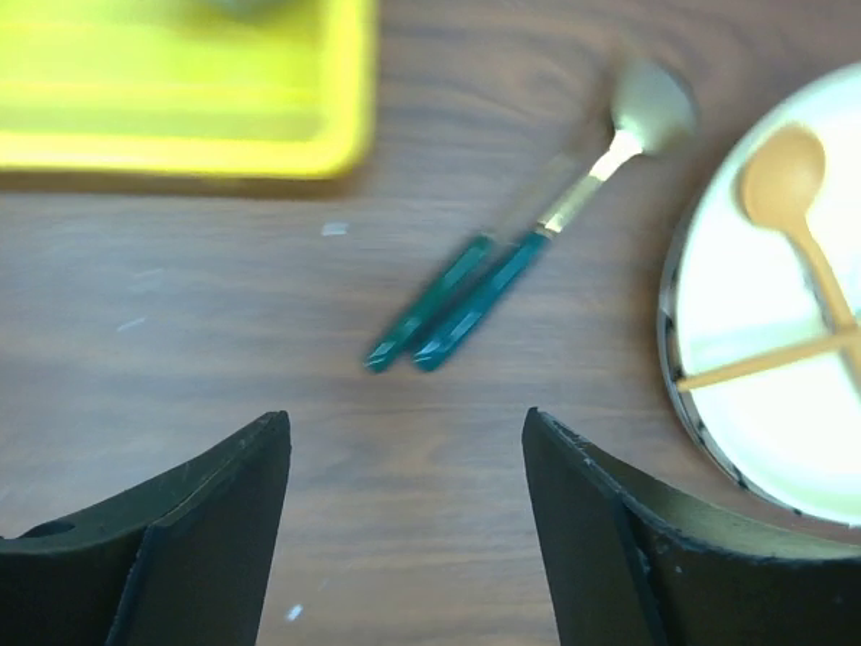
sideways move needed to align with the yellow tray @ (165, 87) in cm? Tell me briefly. It's 10.6 cm left.
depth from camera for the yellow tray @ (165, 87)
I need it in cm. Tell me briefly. The yellow tray @ (165, 87) sits about 24.6 cm away.
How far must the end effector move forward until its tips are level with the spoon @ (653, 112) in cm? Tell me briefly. I'd say 16.7 cm.
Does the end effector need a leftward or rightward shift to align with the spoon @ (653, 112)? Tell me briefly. It's right for the spoon @ (653, 112).
